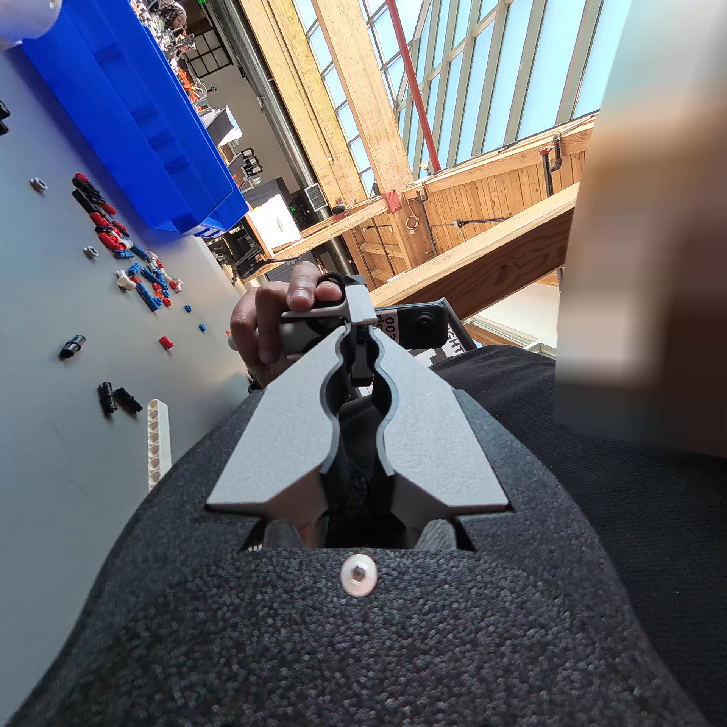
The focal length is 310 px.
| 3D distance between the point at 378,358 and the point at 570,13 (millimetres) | 5501 |
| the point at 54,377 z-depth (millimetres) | 137 |
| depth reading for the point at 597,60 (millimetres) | 3076 |
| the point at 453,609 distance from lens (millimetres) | 46 |
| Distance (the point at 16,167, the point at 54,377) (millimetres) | 151 |
